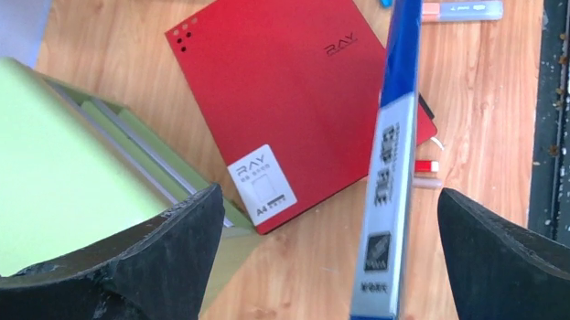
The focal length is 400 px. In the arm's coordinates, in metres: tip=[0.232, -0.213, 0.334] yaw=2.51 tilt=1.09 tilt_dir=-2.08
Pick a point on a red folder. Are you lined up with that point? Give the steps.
Red folder: at (279, 52)
Going straight down, the gripper lands at: (393, 213)
Offset right in the picture ≈ -0.136 m
Offset up in the picture ≈ 0.198 m
Picture right, in the arm's axes = (cos(yaw), sin(yaw)) = (cos(2.51), sin(2.51)) = (-0.807, 0.590)
Picture up, in the arm's axes = (-sin(yaw), cos(yaw)) = (-0.590, -0.807)
Move = offset right × picture right + offset up × picture up = -0.136 × (-0.807, 0.590) + 0.198 × (-0.590, -0.807) = (-0.007, -0.240) m
New position = tip + move = (0.232, -0.213) + (-0.007, -0.240) = (0.225, -0.453) m
Distance to move = √((-0.007)² + (-0.240)²) = 0.240 m
Lined up (within 0.02 m)? 0.240 ≥ 0.02, so no
